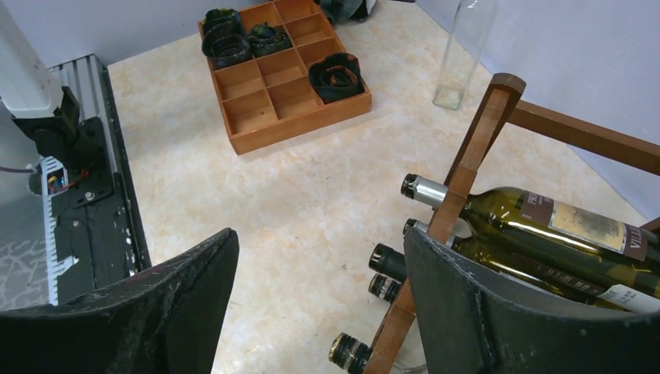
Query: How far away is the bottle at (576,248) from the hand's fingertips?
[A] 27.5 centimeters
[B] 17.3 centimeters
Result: [A]
